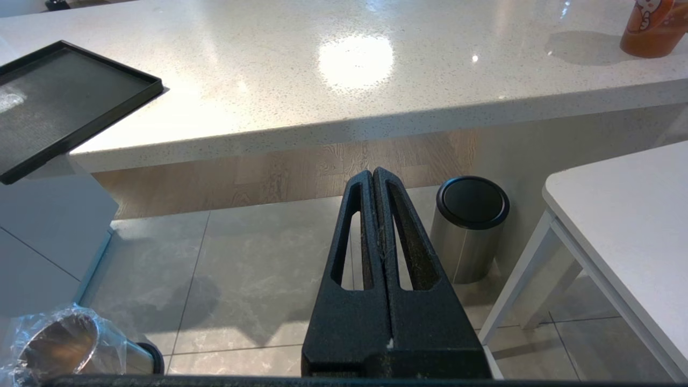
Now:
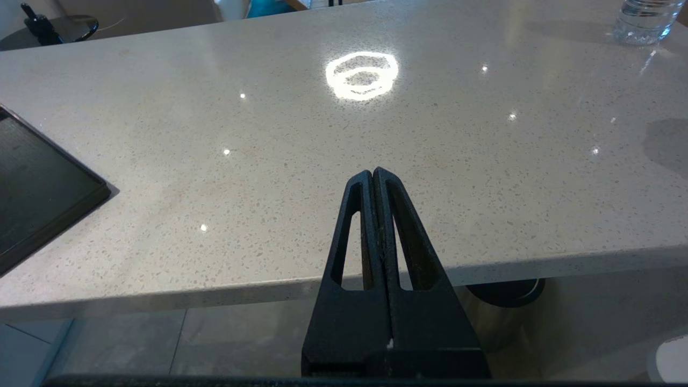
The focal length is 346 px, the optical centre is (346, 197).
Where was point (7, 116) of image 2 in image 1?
[72, 50]
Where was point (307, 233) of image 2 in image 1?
[308, 101]
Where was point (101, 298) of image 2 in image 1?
[167, 142]
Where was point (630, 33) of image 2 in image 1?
out of view
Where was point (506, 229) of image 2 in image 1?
[443, 92]
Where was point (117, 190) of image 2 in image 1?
[168, 88]
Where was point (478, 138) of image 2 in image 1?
[431, 47]
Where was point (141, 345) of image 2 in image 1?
[159, 285]
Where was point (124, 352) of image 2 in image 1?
[143, 291]
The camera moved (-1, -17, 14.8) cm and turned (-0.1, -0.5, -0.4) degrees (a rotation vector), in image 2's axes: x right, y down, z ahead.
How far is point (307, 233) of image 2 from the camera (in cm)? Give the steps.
Same point in image 1: (308, 101)
Lens distortion: small
With the camera's turn undone = (308, 101) rotated by (0.1, 0.5, 0.4) degrees = (312, 100)
Shift in y = 100 − 233 = -133 px
Pixels from centre = 100 − 197 = -97 px
Depth = (focal length × move down − pixels from centre × move ahead) ÷ shift = (346 × (-17) − (-97) × 14.8) ÷ (-133) = (-5882 − (-1435.6)) ÷ (-133) = -4446.4 ÷ (-133) = 33.4 cm
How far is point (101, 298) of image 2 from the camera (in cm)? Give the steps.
Same point in image 1: (167, 142)
Lens distortion: small
With the camera's turn undone = (167, 142) rotated by (0.1, 0.5, 0.4) degrees = (171, 140)
Shift in y = 140 − 298 = -158 px
Pixels from centre = 140 − 197 = -57 px
Depth = (focal length × move down − pixels from centre × move ahead) ÷ shift = (346 × (-17) − (-57) × 14.8) ÷ (-158) = (-5882 − (-843.6)) ÷ (-158) = -5038.4 ÷ (-158) = 31.9 cm
